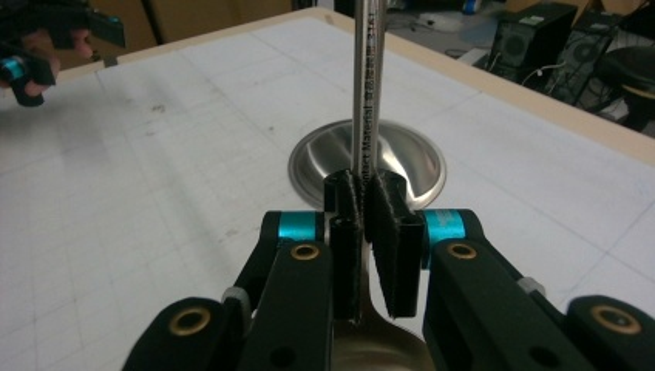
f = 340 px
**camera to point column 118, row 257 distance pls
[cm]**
25.5

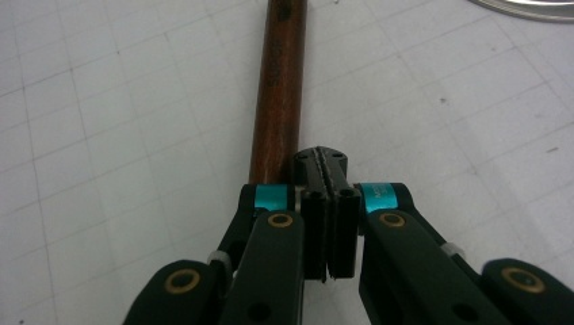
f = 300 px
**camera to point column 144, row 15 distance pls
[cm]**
14.7

